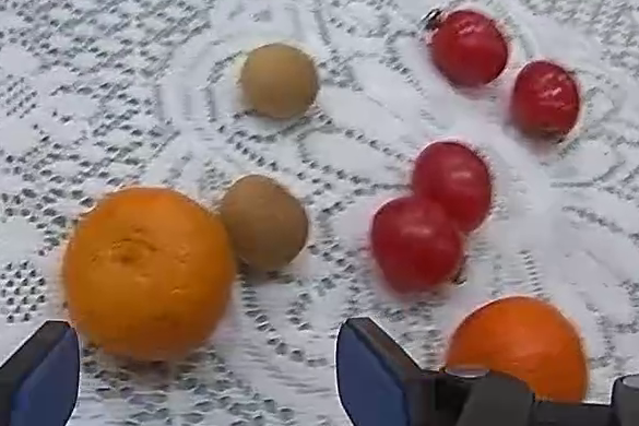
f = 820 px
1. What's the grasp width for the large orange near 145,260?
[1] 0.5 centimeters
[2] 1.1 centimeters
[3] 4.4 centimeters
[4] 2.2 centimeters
[3] 4.4 centimeters
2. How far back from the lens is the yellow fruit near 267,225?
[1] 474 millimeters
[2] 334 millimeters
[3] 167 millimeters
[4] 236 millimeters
[4] 236 millimeters
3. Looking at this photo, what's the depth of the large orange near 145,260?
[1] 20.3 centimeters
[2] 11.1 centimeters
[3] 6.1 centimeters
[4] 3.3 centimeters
[1] 20.3 centimeters
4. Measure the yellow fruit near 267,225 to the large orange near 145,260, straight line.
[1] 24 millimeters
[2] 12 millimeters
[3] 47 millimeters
[3] 47 millimeters
